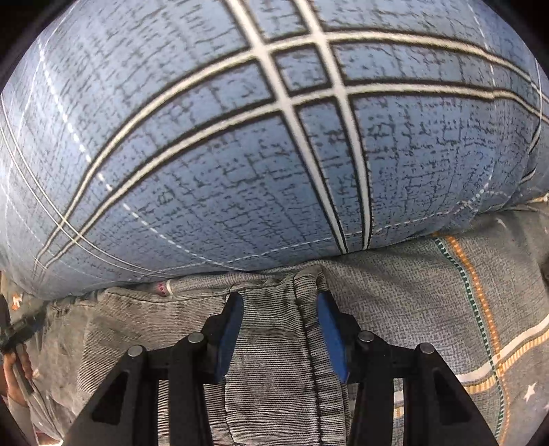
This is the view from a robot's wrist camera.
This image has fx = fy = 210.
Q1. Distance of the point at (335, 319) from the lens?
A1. 3.3 inches.

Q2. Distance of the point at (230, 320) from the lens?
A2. 3.4 inches.

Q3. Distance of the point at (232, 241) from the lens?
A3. 3.5 inches.

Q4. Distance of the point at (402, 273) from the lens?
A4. 3.9 inches.

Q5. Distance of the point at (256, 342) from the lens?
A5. 4.0 inches.

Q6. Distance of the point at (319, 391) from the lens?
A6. 3.1 inches.

